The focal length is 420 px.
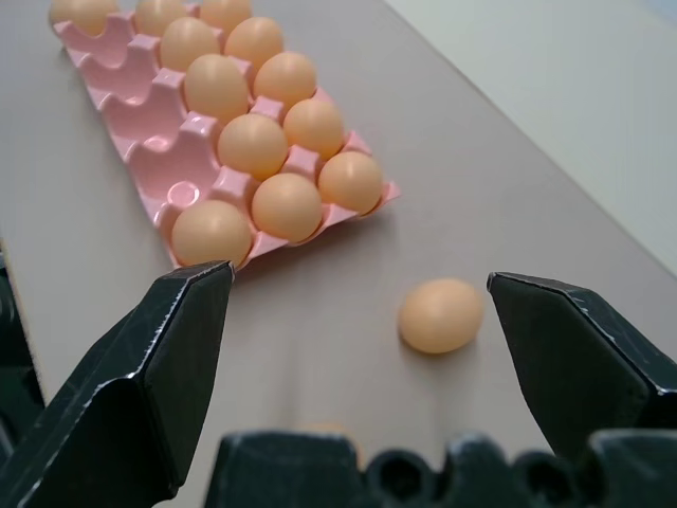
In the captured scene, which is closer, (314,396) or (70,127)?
(314,396)

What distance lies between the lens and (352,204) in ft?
0.806

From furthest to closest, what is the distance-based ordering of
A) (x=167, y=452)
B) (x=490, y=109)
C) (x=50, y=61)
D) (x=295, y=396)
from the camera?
1. (x=490, y=109)
2. (x=50, y=61)
3. (x=295, y=396)
4. (x=167, y=452)

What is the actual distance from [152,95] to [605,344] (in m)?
0.280

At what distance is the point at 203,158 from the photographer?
24.8 centimetres

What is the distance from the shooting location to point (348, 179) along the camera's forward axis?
0.244 meters

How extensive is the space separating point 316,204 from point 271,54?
0.143 metres

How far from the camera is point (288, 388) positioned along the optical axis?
207 millimetres

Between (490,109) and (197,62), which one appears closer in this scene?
(197,62)

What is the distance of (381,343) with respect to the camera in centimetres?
22.6

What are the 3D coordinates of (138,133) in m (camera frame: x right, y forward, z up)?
(-0.123, 0.264, 0.075)

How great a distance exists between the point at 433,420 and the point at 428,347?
3.6 cm

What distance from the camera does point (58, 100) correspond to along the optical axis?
0.293 meters

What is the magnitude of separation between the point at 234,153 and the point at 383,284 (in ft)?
0.375

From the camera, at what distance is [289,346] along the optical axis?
0.219 m

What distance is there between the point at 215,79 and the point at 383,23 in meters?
0.251

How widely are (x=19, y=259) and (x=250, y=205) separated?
0.126 meters

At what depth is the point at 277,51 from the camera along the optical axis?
1.012 ft

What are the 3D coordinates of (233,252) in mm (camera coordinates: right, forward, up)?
(-50, 210, 0)

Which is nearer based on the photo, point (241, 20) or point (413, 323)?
point (413, 323)

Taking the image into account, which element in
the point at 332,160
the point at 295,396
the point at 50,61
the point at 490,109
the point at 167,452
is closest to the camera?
the point at 167,452

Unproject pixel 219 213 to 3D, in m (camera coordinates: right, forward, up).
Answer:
(-0.057, 0.212, 0.020)

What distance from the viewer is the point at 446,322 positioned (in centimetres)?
21.3
